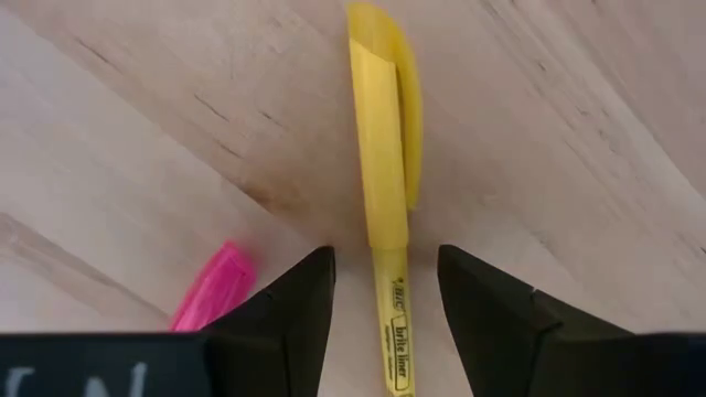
For alignment with the pink marker, the direction of travel is left.
